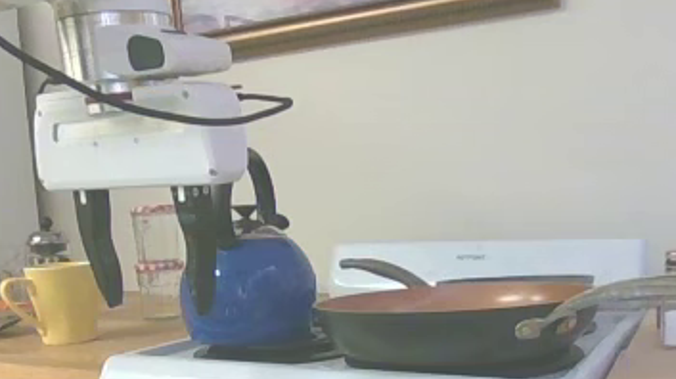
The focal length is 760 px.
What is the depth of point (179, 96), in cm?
53.1
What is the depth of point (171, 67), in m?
0.52
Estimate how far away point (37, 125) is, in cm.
61.9
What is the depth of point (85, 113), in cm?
58.8
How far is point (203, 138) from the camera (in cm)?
52.8
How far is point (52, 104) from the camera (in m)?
0.60
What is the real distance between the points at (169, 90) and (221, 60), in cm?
4.6
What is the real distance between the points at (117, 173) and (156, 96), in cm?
7.6
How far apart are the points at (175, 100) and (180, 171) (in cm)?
5.0
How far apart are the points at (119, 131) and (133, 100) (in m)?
0.03
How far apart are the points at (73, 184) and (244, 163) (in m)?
0.16
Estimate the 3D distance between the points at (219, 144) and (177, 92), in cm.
4.6
